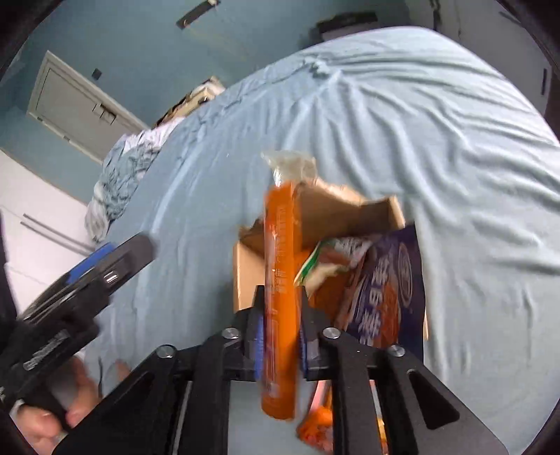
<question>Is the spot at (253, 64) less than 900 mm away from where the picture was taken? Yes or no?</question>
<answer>No.</answer>
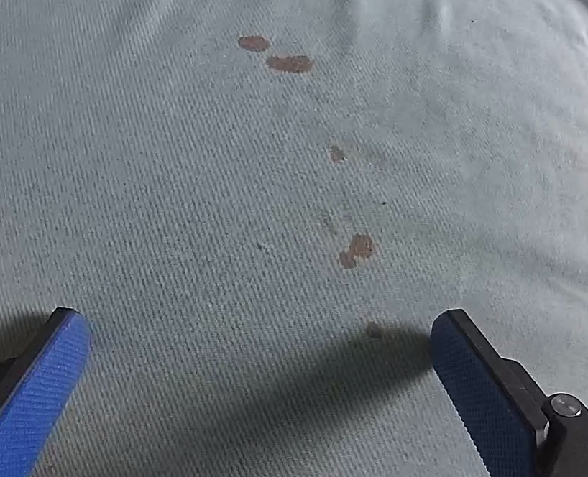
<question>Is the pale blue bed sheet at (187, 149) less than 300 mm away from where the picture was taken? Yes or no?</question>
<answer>Yes.</answer>
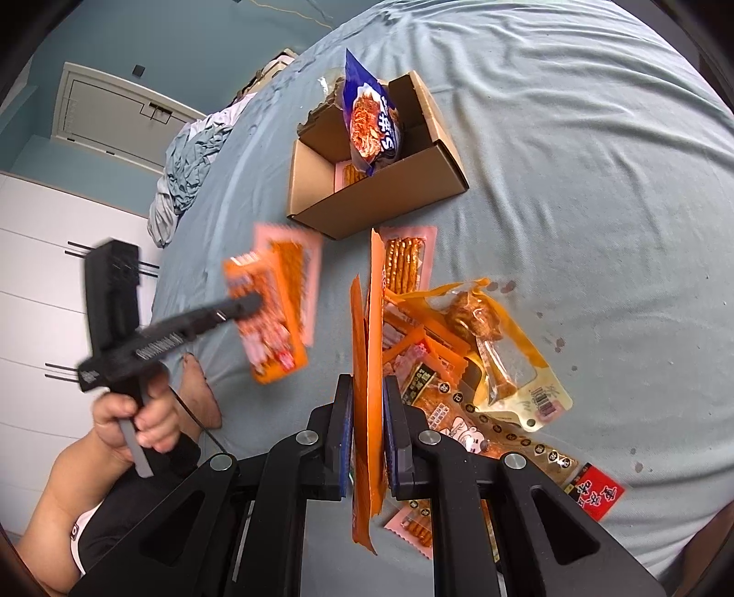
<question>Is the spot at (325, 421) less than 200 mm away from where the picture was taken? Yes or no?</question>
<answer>Yes.</answer>
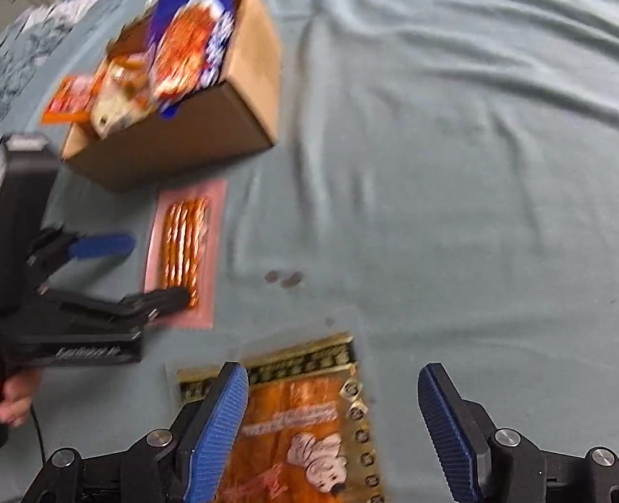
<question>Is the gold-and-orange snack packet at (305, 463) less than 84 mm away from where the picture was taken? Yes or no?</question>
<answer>No.</answer>
